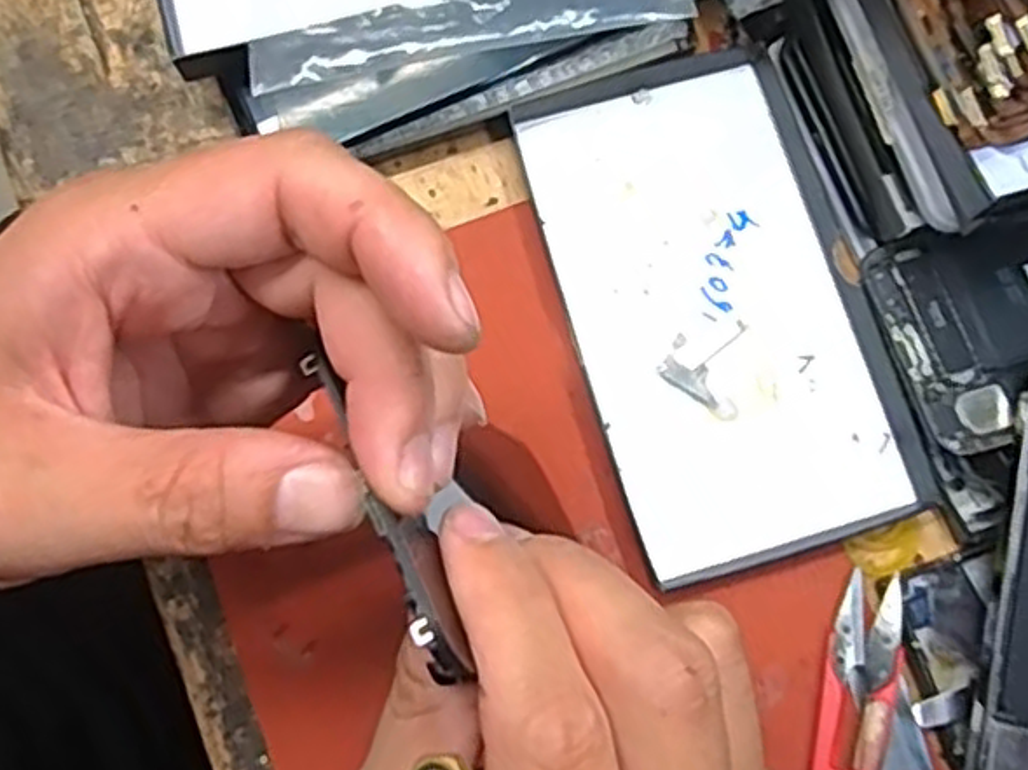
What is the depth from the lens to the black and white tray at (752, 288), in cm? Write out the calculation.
Edges: (645, 69), (804, 551)
True span parallel to the image plane ~ 18.4 cm
Apparent span = sqrt((804 - 645)**2 + (551 - 69)**2) = 508 px
Focal length ~ 980 px
Distance = focal length * true span / apparent span = 980 * 18.4 / 508 = 35.5 cm
